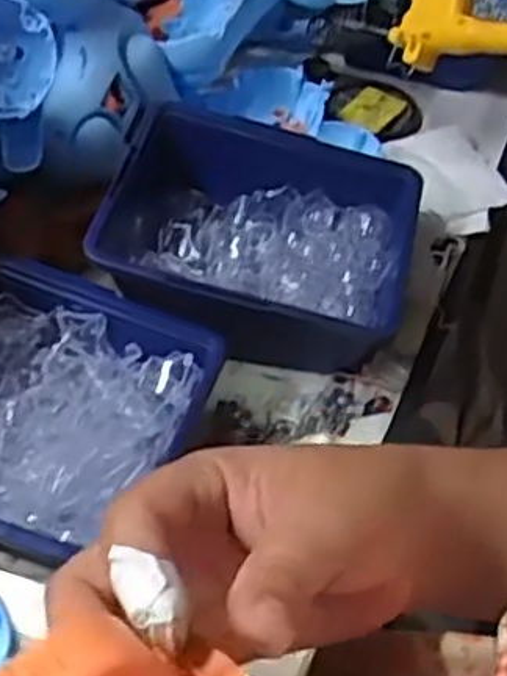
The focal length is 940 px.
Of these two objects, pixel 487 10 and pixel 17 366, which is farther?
pixel 487 10

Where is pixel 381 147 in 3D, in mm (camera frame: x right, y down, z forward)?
(84, -125, 639)

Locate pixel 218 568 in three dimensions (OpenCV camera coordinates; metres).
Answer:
(-0.011, 0.072, 0.288)

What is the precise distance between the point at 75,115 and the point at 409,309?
227mm

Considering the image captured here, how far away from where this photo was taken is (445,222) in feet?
1.966

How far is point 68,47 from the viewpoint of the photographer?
0.570m

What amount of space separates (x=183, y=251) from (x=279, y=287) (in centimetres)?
7.0

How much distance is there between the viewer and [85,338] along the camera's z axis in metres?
0.483

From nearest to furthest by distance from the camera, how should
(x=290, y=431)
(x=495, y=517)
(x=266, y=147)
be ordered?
(x=495, y=517) < (x=290, y=431) < (x=266, y=147)

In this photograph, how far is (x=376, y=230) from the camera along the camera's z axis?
1.834 ft

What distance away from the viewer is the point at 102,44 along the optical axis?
22.83 inches

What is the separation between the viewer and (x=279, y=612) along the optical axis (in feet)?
0.765

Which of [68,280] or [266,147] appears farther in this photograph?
[266,147]

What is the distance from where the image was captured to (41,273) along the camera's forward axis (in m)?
0.484

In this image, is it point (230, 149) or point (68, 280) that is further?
point (230, 149)

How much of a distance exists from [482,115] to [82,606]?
53.5cm

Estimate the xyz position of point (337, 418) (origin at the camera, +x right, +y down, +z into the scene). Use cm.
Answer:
(4.5, 4.4, 50.9)

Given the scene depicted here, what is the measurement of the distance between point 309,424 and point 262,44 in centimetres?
37.2

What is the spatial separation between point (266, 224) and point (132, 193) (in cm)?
8.4

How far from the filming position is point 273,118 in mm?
662

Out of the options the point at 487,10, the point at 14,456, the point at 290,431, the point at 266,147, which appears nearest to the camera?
the point at 14,456

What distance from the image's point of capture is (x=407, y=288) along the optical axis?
55.3cm

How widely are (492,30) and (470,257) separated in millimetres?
133
